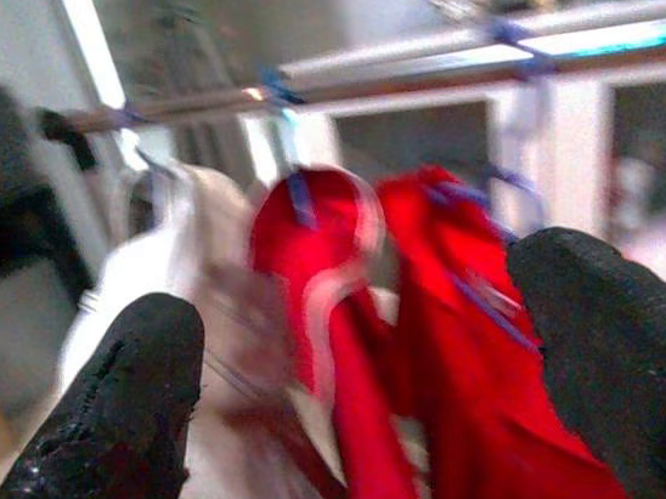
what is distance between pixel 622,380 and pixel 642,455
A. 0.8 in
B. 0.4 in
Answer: B
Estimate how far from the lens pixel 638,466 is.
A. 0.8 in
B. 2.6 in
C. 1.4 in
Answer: B
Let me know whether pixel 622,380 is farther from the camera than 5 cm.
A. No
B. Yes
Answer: B
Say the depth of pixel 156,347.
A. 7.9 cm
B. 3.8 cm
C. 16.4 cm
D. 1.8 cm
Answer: A
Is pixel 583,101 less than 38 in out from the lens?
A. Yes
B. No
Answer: A
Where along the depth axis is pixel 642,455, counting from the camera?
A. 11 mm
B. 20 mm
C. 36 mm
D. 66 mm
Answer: D
